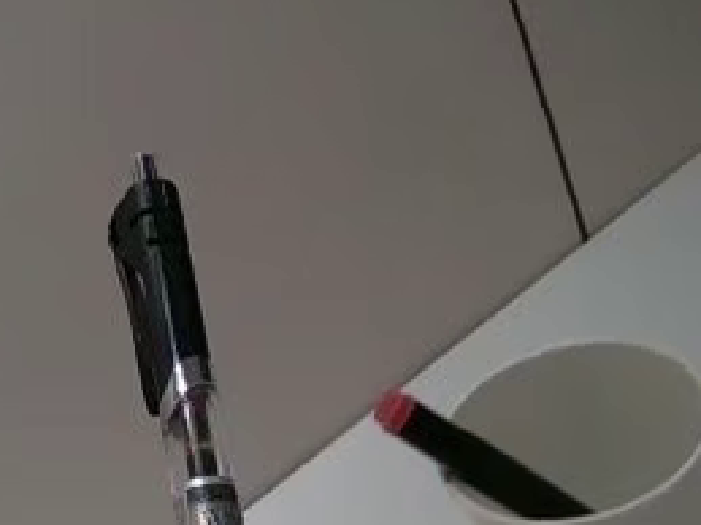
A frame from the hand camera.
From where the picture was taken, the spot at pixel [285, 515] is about 21.3 inches away.
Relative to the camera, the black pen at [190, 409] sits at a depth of 7.0 inches.
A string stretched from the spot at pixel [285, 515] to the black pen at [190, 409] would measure 14.9 inches.
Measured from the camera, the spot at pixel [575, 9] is 24.1 inches away.
